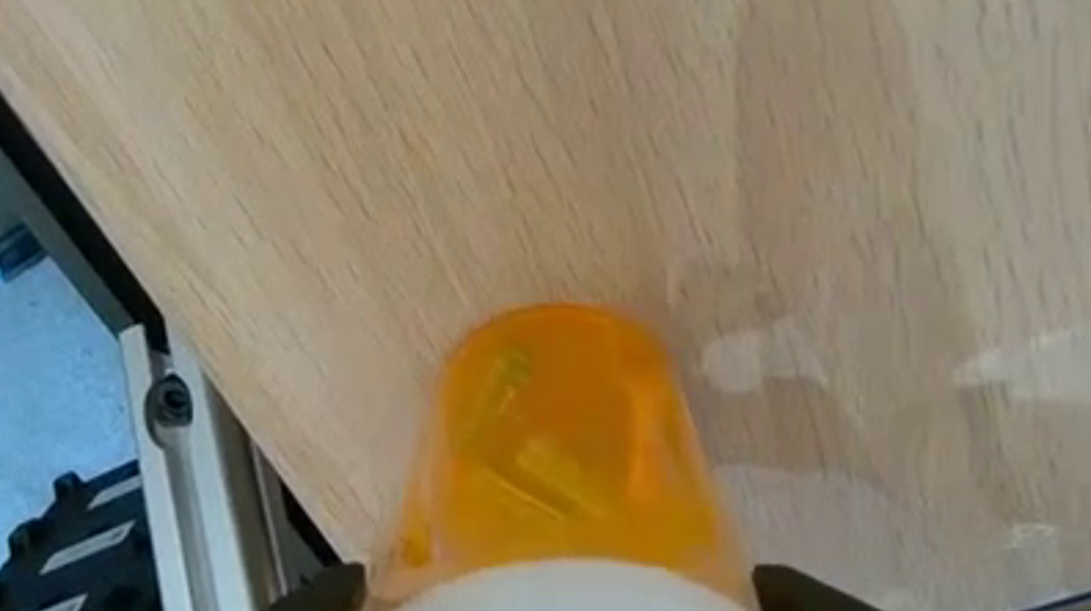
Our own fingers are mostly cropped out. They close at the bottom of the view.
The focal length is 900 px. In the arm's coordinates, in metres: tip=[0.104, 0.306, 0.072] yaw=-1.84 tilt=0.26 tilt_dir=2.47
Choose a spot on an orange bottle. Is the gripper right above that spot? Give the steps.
Orange bottle: pixel (557, 461)
Spot straight below the gripper: (570, 592)
Gap right in the picture ≈ -0.003 m
Gap up in the picture ≈ 0.023 m
Picture right, in the arm's axes = (cos(yaw), sin(yaw)) = (cos(-1.84), sin(-1.84)) = (-0.266, -0.964)
Picture up, in the arm's axes = (-sin(yaw), cos(yaw)) = (0.964, -0.266)
Move = gap right · picture right + gap up · picture up = -0.003 · (-0.266, -0.964) + 0.023 · (0.964, -0.266) = (0.023, -0.003) m
New position = tip + move = (0.104, 0.306) + (0.023, -0.003) = (0.127, 0.303) m
Distance to move = √(0.023² + (-0.003)²) = 0.023 m
Lined up (within 0.02 m)? 0.023 ≥ 0.02, so no
